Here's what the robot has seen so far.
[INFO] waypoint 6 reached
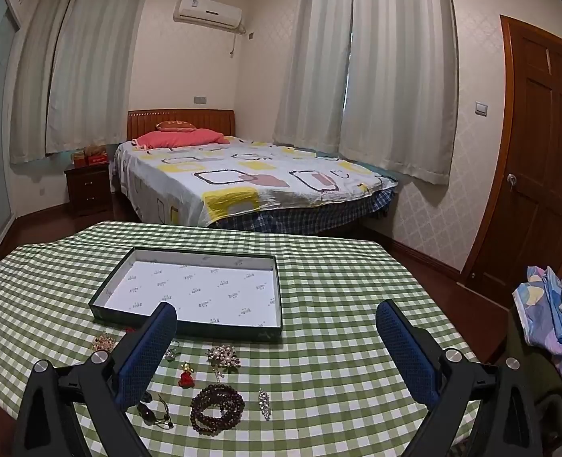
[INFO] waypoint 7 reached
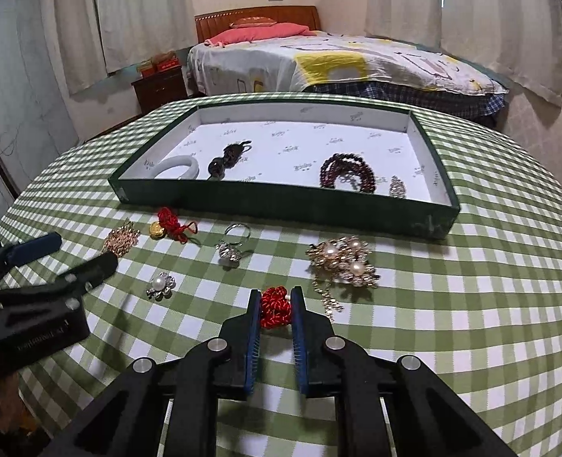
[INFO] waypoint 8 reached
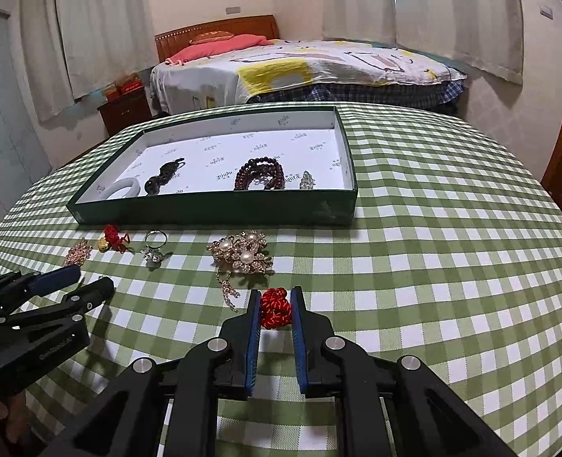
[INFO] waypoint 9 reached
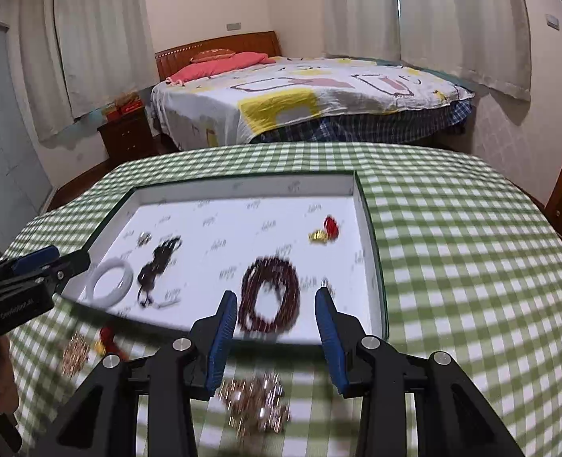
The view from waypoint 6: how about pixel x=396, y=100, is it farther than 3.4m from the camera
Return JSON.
{"answer": false}

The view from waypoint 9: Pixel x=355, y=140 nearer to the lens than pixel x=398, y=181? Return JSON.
{"answer": false}

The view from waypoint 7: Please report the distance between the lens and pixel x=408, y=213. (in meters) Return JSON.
{"answer_m": 0.16}

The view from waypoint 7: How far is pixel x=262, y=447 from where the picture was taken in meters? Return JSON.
{"answer_m": 0.09}

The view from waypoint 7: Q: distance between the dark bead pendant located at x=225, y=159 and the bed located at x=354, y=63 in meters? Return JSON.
{"answer_m": 0.53}

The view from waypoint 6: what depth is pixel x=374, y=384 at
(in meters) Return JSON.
{"answer_m": 0.29}

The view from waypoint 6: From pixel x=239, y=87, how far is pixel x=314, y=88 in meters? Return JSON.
{"answer_m": 1.35}

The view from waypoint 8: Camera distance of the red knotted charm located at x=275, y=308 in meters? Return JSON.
{"answer_m": 0.11}

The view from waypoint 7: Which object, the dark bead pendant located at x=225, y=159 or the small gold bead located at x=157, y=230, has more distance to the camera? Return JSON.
{"answer": "dark bead pendant"}

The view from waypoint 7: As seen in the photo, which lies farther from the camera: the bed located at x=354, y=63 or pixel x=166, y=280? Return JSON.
{"answer": "bed located at x=354, y=63"}

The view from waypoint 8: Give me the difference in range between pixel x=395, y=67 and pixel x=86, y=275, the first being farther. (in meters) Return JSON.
{"answer_m": 0.64}

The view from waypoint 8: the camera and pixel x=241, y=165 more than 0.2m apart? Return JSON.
{"answer": true}

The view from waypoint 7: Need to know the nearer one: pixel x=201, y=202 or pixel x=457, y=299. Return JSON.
{"answer": "pixel x=457, y=299"}

